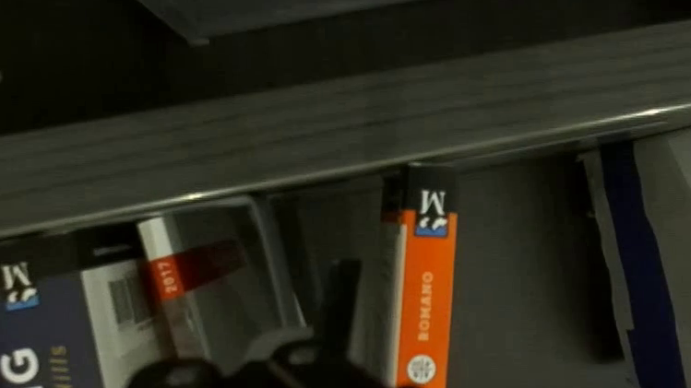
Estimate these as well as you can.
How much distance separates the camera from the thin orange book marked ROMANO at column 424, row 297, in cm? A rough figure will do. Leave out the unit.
19
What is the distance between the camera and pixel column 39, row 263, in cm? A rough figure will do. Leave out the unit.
20
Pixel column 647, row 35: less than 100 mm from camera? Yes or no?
no
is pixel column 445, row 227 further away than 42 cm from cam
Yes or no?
no
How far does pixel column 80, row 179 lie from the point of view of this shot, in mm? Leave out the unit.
186
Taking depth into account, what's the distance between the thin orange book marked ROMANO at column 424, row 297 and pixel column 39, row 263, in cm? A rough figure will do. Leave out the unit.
11
